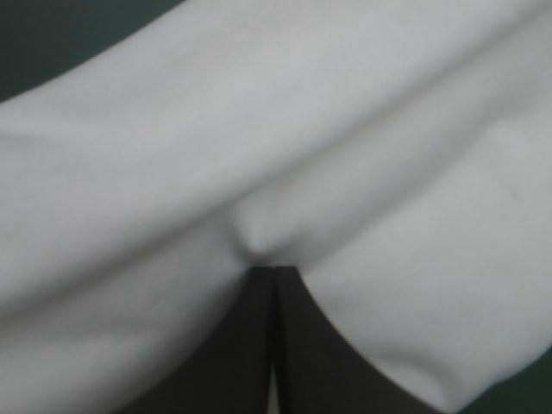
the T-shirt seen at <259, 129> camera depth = 11.4 cm
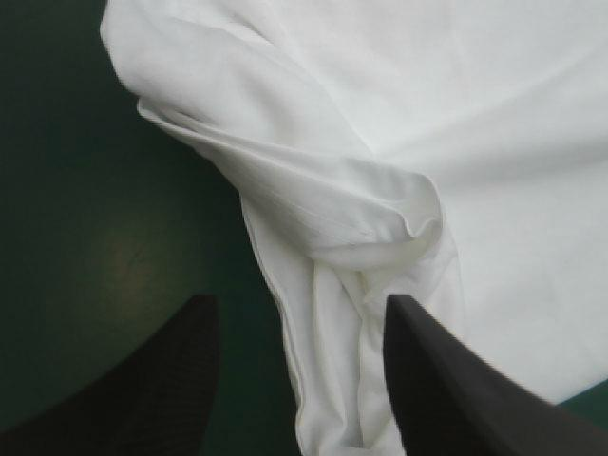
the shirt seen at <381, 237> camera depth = 19.2 cm
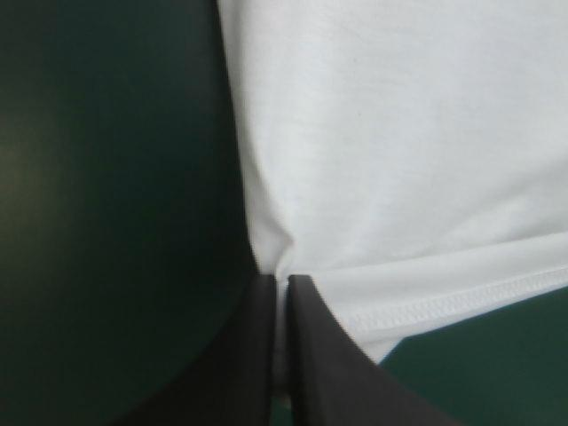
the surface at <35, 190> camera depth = 15.4 cm
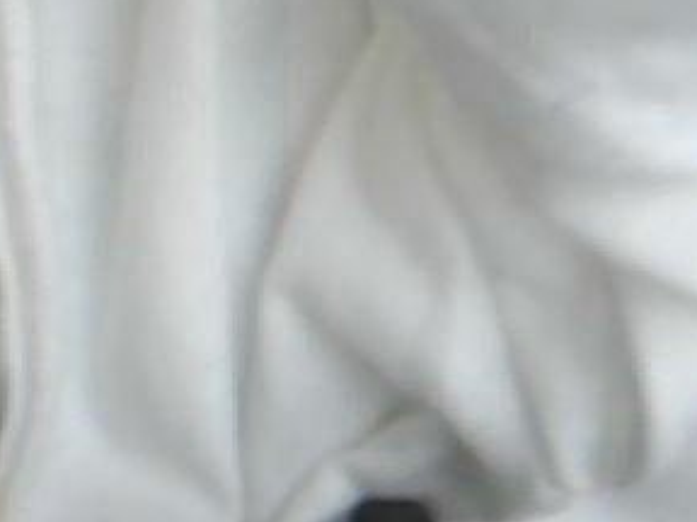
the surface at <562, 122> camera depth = 10.1 cm
